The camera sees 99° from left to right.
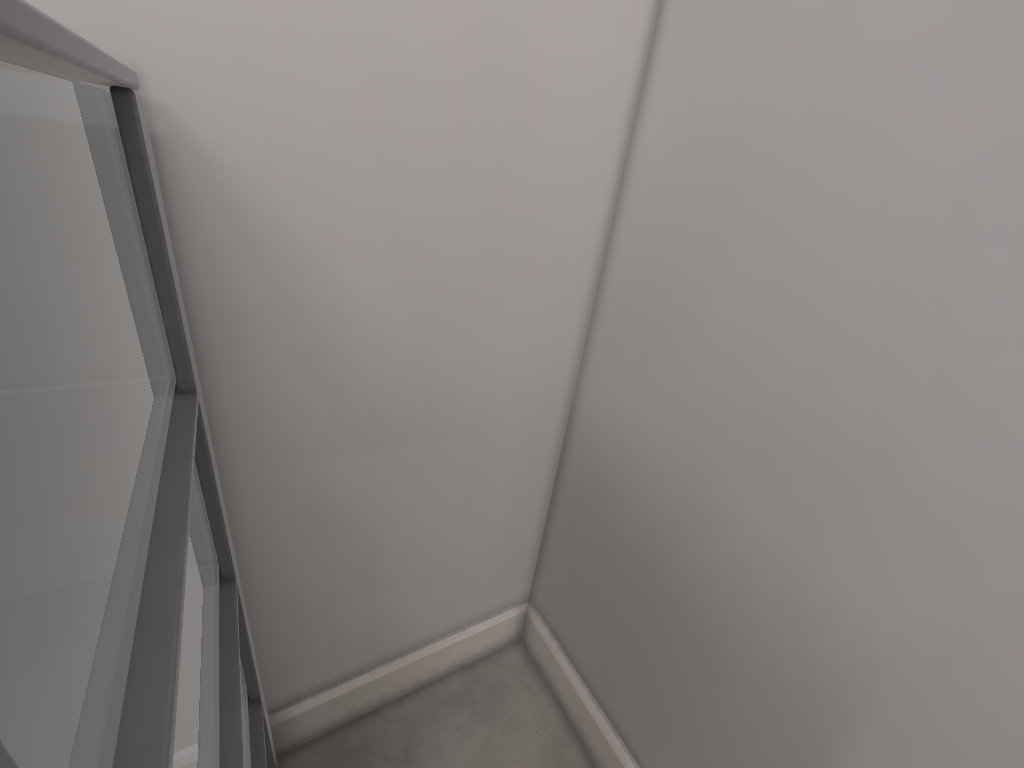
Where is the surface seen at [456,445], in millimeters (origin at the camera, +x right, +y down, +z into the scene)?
(-75, 84, 595)

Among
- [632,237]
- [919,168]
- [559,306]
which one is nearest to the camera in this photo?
[919,168]

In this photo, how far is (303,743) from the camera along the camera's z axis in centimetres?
69.3

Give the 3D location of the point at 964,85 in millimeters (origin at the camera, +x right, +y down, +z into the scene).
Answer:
(291, -192, 282)

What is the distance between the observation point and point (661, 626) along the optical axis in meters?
0.569

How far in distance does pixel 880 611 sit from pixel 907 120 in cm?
37.4

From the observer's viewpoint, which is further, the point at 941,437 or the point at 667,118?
the point at 667,118

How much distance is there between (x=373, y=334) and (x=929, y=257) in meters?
0.469

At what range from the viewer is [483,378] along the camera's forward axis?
1.860ft

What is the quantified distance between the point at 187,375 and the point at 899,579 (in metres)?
0.583

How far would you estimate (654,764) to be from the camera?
613 millimetres

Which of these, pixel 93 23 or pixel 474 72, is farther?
pixel 474 72

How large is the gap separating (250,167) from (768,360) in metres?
0.479

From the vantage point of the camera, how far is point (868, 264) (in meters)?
0.336

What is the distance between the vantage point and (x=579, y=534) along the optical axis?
699mm

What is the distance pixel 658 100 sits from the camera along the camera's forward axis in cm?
47.7

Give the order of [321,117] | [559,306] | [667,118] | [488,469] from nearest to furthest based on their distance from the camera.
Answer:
1. [321,117]
2. [667,118]
3. [559,306]
4. [488,469]

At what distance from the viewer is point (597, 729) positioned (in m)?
0.697

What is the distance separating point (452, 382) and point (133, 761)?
0.421 meters

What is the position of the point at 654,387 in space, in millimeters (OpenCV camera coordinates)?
(173, 4, 531)

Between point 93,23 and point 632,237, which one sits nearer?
point 93,23

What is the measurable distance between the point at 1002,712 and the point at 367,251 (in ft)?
1.998

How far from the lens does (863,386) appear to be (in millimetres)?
348
